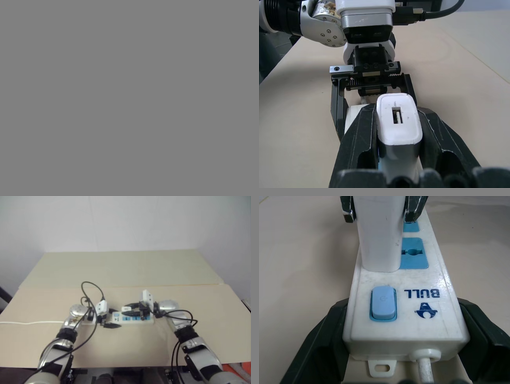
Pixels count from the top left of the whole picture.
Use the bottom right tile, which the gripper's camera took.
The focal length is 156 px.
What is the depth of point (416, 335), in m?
0.067
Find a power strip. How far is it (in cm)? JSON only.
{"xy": [416, 309], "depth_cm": 7.5}
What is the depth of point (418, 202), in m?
0.065
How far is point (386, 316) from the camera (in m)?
0.071
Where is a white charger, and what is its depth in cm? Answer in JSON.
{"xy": [378, 235], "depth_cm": 7.5}
